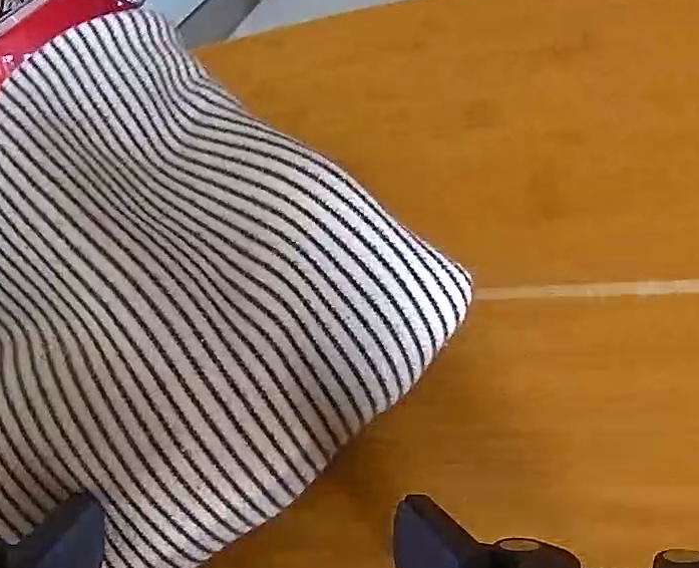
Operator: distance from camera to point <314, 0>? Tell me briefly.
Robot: The estimated depth of point <314, 0> from the camera is 0.899 metres.
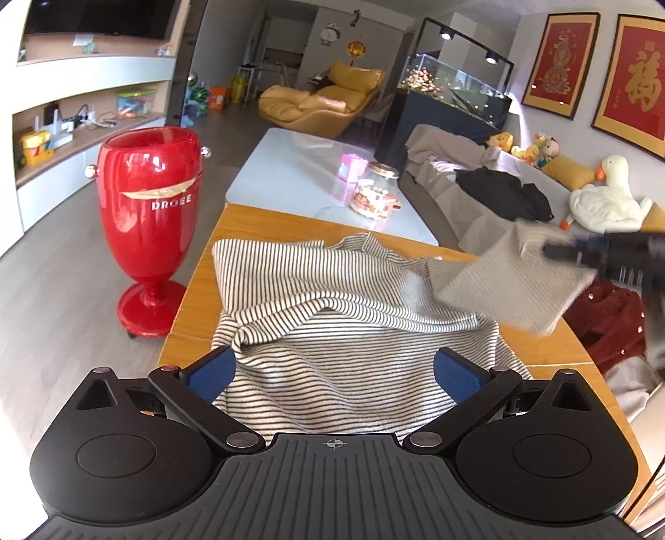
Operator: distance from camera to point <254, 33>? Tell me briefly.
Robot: The estimated depth of point <254, 33> from the camera is 4.587 metres.
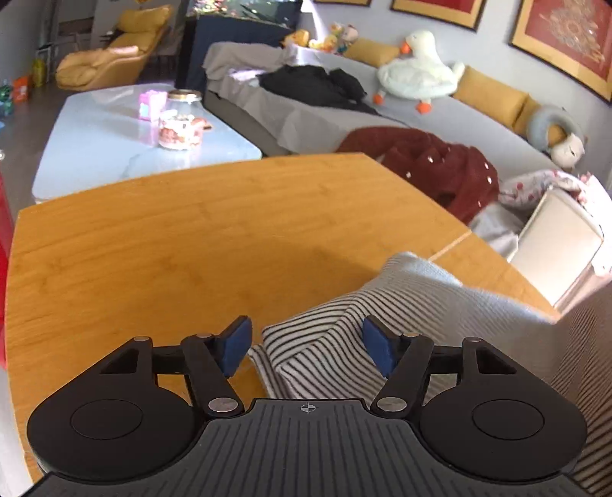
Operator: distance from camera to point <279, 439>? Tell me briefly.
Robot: The estimated depth of point <279, 439> from the camera is 0.048 metres.
